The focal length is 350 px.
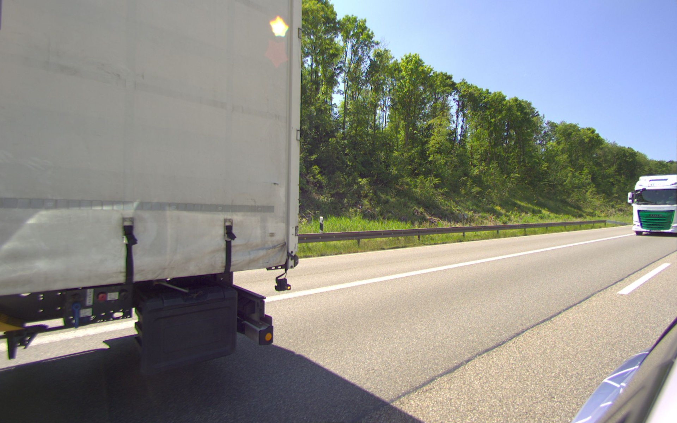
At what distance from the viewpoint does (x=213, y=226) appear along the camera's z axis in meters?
22.8

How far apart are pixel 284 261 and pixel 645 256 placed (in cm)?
1186

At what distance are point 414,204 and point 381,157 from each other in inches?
423

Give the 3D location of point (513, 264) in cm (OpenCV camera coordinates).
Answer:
(502, 153, 980)

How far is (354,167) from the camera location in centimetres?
4542

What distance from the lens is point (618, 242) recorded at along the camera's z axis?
1680cm

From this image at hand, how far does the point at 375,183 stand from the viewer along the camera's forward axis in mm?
48644

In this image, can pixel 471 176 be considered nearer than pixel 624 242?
No

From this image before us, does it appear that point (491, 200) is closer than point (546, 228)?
No

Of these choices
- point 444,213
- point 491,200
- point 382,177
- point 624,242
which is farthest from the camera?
point 491,200

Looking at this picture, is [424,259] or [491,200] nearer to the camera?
[424,259]

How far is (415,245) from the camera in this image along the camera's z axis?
1523 cm

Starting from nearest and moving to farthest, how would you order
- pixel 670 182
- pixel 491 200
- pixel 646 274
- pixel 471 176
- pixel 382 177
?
pixel 646 274, pixel 670 182, pixel 382 177, pixel 491 200, pixel 471 176

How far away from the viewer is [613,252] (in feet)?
42.2

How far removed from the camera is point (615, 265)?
9.61m

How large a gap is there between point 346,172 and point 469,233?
2378cm

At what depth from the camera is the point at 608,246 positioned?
49.1ft

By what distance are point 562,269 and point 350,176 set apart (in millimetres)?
38582

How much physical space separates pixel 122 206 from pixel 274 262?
8.08m

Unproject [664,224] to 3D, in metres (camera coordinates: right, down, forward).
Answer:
(20.93, 1.04, 22.18)

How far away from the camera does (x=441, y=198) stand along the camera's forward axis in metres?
52.4

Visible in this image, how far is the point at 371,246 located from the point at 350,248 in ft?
4.06

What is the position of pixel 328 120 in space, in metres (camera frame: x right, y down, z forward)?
(-0.05, -0.77, 3.20)
